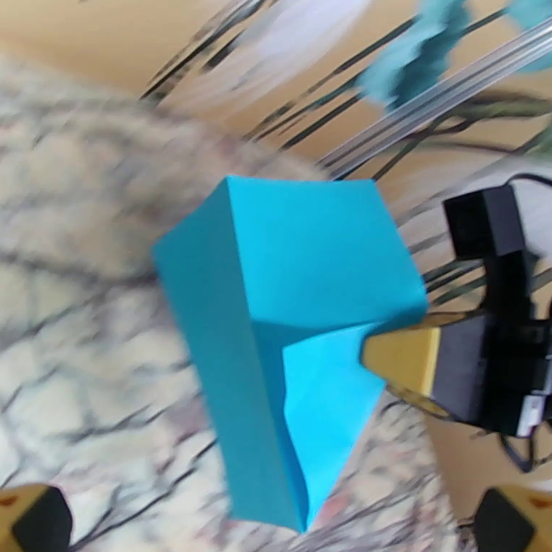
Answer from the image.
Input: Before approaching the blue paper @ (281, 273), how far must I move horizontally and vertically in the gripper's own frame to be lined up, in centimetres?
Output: right: 1.5, then down: 2.8
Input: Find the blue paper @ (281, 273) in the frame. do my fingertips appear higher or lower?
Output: lower
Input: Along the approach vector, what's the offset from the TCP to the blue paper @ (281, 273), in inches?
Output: 6.5
